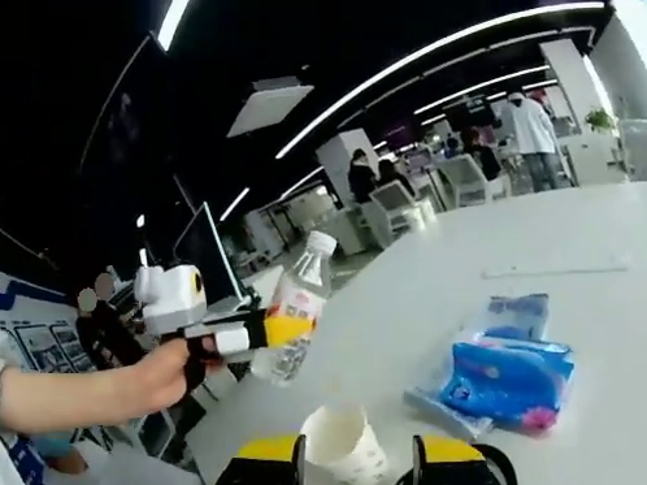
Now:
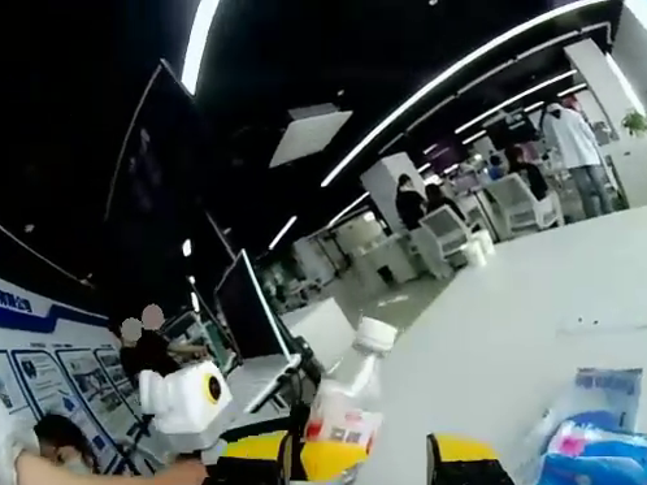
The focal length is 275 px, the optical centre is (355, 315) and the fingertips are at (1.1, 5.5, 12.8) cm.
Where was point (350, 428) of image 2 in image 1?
[300, 307]
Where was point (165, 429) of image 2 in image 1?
[155, 312]
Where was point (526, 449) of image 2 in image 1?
[442, 353]
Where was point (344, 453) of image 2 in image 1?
[295, 324]
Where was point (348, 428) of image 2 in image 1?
[299, 307]
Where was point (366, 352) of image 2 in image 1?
[314, 253]
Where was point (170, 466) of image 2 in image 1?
[154, 349]
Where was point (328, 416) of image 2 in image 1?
[283, 298]
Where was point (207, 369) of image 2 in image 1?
[192, 268]
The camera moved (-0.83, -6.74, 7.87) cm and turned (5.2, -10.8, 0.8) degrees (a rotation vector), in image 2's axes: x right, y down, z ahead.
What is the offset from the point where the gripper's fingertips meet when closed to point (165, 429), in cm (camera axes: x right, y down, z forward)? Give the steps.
Same point in image 1: (155, 312)
Lens distortion: too large to triangulate
Estimated depth: about 17.4 cm
Right of the camera: about -15.8 cm
Down from the camera: about 9.5 cm
Offset = (right, down, depth) - fingertips = (-15.8, 9.5, 17.4) - (1.1, 5.5, 12.8) = (-16.9, 4.0, 4.6) cm
Would closing now pinch that exact spot? no
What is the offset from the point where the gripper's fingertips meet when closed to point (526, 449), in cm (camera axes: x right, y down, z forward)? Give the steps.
Same point in image 1: (442, 353)
Lens distortion: too large to triangulate
Estimated depth: about 23.5 cm
Right of the camera: about 19.1 cm
Down from the camera: about 14.8 cm
Offset = (right, down, depth) - fingertips = (19.1, 14.8, 23.5) - (1.1, 5.5, 12.8) = (18.0, 9.3, 10.7) cm
Would closing now pinch that exact spot? no
